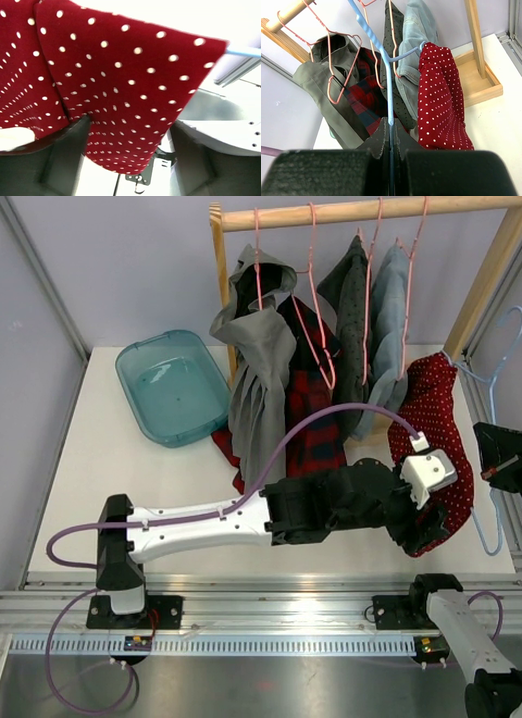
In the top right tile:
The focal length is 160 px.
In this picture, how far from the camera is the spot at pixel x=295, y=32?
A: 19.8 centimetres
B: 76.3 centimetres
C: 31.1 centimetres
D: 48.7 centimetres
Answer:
B
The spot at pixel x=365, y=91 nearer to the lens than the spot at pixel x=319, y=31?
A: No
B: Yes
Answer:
B
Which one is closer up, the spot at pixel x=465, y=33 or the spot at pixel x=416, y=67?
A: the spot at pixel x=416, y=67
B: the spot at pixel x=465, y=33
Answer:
A
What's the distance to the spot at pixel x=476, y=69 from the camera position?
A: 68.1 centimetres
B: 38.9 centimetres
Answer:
A
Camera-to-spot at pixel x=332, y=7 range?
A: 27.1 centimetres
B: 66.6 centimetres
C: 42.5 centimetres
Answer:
B
